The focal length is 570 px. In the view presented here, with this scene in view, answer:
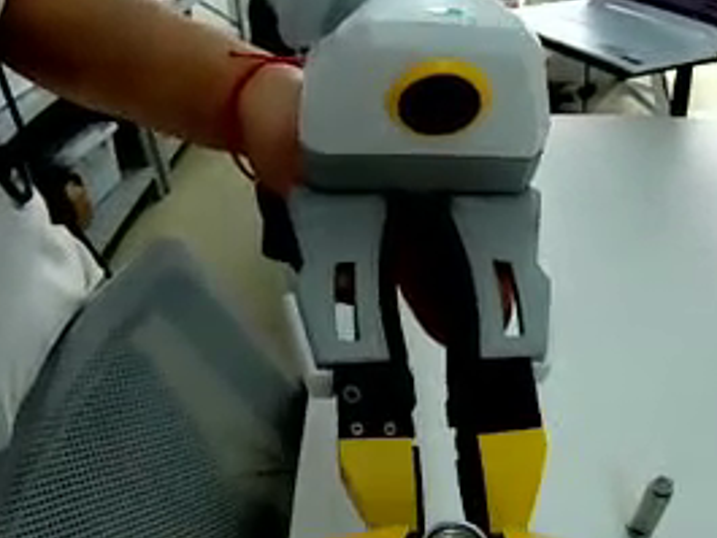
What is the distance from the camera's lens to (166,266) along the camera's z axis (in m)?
0.355

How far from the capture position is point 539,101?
15.5 centimetres

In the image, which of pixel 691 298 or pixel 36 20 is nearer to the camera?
pixel 36 20

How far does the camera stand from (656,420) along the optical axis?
353 mm

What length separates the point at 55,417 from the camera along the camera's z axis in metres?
0.270

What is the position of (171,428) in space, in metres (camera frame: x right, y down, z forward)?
(-0.117, 0.097, 0.332)

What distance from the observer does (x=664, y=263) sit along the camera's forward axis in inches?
19.07

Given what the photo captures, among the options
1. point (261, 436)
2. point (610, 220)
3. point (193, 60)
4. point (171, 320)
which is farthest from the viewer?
point (610, 220)

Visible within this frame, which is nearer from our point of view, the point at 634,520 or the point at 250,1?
the point at 634,520

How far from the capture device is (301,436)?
41.8 cm

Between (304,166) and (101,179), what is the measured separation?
6.256ft

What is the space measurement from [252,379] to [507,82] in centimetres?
30.6

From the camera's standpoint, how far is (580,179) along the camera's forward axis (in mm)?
615

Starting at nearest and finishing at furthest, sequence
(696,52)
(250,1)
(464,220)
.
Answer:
(464,220) → (696,52) → (250,1)

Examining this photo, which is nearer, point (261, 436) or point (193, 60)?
point (193, 60)

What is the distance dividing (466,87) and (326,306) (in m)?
0.074

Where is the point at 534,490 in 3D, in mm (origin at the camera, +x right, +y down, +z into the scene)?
(46, 61, 142)

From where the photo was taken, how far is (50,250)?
11.08 inches

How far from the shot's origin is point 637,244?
51.1cm

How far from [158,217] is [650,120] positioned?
178.8cm

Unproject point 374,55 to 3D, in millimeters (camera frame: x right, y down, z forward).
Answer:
(3, -56, 144)

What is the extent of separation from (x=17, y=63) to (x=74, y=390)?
0.194 meters

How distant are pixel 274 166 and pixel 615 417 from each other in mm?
289
